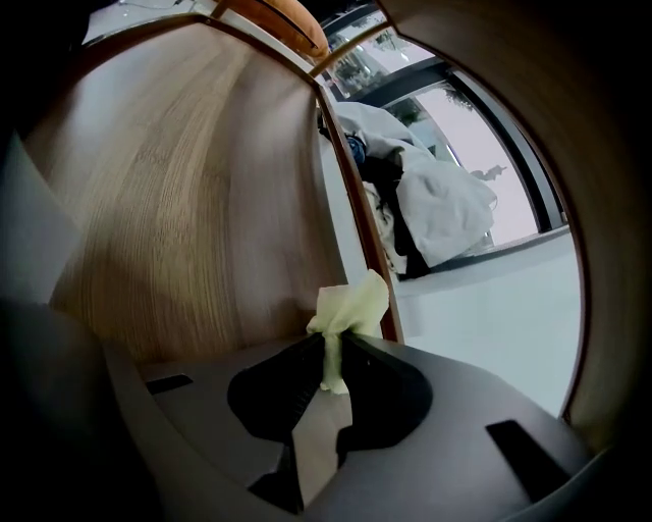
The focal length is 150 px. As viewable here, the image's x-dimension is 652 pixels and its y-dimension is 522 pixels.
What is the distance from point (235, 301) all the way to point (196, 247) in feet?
0.12

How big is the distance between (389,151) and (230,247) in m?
0.38

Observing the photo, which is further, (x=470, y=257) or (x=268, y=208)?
(x=470, y=257)

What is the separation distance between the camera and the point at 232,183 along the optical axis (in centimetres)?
9.2

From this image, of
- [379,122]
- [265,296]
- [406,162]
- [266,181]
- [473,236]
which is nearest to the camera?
[265,296]

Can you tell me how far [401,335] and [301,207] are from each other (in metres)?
0.18

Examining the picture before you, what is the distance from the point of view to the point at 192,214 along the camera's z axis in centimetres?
6.6

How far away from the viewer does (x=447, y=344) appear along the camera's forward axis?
25.5 cm

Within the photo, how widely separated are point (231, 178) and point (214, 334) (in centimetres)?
10.2

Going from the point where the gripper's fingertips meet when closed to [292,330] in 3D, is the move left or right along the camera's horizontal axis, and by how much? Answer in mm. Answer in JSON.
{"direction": "left", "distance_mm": 23}

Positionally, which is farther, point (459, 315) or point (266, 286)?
point (459, 315)

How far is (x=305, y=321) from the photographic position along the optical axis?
124 millimetres

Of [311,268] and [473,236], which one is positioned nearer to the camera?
[311,268]

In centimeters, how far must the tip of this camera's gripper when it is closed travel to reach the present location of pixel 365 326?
3.2

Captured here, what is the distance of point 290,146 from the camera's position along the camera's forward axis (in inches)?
6.36

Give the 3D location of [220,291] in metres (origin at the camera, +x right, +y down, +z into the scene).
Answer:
(-0.060, 0.017, 0.072)

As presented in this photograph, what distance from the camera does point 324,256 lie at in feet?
0.54

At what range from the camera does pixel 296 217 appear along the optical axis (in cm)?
14.3

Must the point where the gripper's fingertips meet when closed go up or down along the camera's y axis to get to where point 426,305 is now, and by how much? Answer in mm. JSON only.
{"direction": "down", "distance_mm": 40}

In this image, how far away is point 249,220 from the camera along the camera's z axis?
99mm

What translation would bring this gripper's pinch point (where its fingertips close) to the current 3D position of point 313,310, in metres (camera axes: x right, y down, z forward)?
(-0.010, -0.008, 0.028)

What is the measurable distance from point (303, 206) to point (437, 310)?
0.31m

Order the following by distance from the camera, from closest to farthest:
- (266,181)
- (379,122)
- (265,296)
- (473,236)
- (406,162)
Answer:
1. (265,296)
2. (266,181)
3. (473,236)
4. (406,162)
5. (379,122)

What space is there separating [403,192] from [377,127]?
0.933 ft

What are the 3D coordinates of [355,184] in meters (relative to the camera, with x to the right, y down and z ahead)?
(0.029, -0.095, 0.180)

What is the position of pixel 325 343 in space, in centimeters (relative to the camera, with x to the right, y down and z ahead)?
(-0.5, 6.0, 10.3)

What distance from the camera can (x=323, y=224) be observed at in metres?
0.18
